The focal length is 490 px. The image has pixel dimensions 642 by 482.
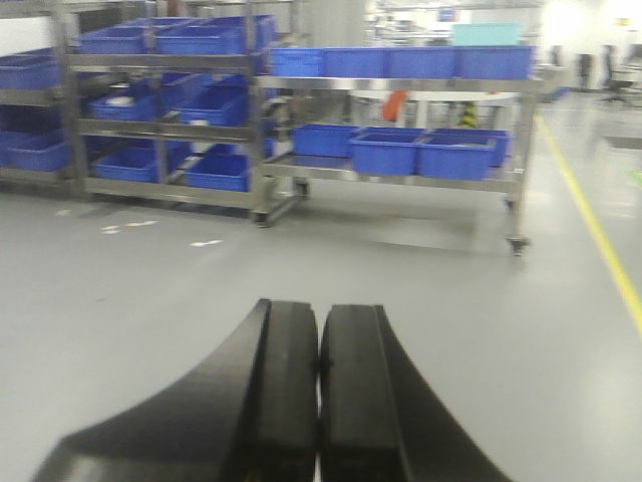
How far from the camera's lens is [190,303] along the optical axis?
203.2 centimetres

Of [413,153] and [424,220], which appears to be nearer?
[413,153]

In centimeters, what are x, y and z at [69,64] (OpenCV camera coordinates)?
(-138.2, -89.7, 291.4)

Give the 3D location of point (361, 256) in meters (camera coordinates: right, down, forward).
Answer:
(0.264, 0.184, 2.453)

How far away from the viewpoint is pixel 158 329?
1865 mm

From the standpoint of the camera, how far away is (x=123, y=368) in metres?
1.658

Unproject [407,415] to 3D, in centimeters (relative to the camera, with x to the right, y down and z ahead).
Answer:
(1.6, 3.1, 7.9)

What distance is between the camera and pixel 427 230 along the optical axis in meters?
2.762

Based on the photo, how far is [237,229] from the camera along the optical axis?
2.784 meters

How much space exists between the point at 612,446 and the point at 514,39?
5.874 ft

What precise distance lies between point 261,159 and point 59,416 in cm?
163.2

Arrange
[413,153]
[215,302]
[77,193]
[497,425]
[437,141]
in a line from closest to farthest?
[497,425] < [215,302] < [413,153] < [437,141] < [77,193]

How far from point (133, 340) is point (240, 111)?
5.060ft

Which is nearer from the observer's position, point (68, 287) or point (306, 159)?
point (68, 287)

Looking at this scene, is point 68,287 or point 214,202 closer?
point 68,287

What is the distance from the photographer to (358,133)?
9.639 feet

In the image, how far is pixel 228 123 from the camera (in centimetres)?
280.9

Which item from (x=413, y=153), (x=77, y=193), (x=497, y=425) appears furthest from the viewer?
(x=77, y=193)

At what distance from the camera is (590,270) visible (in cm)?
232.0

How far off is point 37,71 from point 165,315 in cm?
191.3

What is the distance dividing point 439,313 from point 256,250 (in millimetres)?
983

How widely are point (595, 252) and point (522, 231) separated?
0.369 m

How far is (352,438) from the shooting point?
7.4 cm
